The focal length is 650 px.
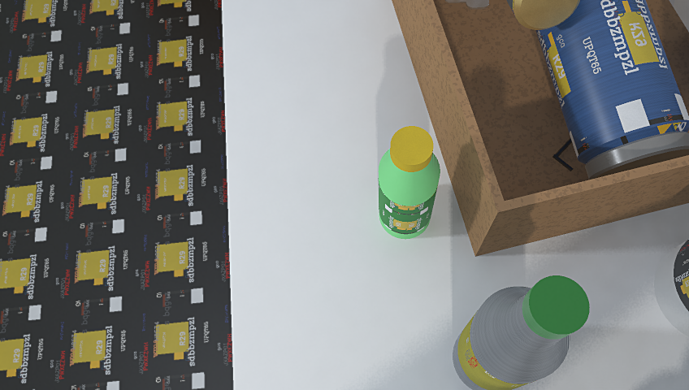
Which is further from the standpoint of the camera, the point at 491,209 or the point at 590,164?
the point at 590,164

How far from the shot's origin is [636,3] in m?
0.516

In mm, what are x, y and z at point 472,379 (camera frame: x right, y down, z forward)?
(97, 139, 490)

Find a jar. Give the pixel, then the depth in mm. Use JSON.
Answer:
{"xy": [616, 87], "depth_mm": 500}

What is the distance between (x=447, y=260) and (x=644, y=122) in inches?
7.70

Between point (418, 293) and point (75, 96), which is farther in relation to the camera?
point (75, 96)

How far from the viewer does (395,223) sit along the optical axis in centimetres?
54.8

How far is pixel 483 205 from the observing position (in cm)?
49.9

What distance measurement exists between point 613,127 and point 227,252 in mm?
1144

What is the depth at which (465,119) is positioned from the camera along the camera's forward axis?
48.9 cm

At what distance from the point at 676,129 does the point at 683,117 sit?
0.012 m

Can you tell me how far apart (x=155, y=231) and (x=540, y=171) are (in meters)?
1.149

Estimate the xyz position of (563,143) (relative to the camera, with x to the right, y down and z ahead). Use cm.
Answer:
(20.4, -4.8, 60.4)

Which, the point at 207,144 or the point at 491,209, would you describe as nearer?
the point at 491,209

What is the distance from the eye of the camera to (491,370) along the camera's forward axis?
1.361 ft

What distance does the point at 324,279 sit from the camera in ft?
1.882

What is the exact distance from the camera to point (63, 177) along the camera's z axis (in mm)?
1612

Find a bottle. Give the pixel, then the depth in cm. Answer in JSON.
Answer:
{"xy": [408, 183], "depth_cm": 47.2}

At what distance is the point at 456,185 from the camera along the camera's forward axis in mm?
580
